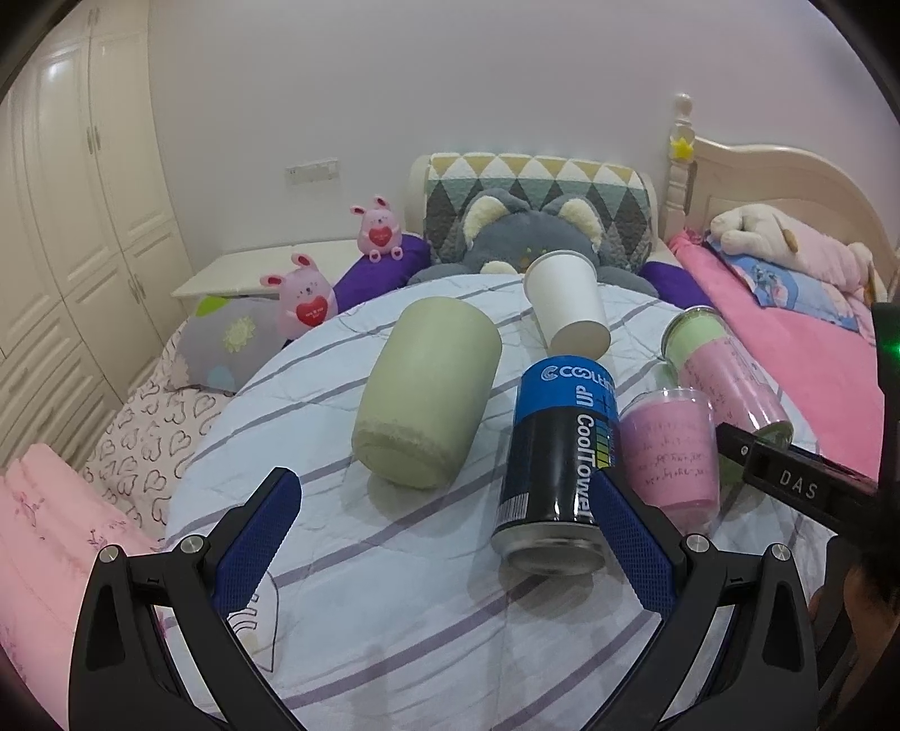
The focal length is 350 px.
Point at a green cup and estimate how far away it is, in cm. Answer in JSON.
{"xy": [429, 384], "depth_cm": 18.2}
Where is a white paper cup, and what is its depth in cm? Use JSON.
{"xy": [561, 280], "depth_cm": 27.1}
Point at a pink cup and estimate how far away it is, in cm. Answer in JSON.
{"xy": [667, 430], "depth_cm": 15.1}
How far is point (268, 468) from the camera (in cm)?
21.0
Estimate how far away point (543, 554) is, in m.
0.130
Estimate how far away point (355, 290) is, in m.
0.710
